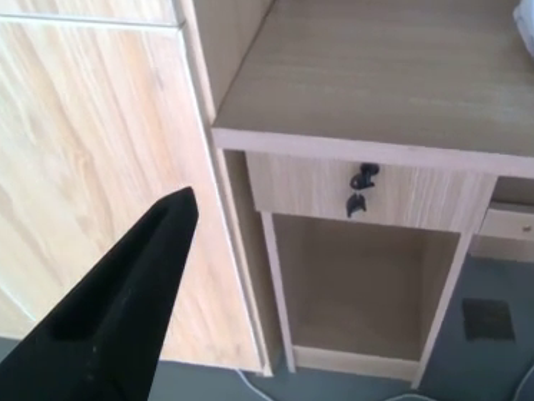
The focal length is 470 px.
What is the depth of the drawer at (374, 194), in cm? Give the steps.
True size ~ 28.1 cm
Edge pixels: (252, 183), (486, 204)
Apparent size = sqrt((486 - 252)**2 + (204 - 183)**2) = 235 px
Depth = focal length * true size / apparent size = 470 * 28.1 / 235 = 56.2 cm
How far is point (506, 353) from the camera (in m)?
1.047
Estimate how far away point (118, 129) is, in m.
0.517
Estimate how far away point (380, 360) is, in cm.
94.1
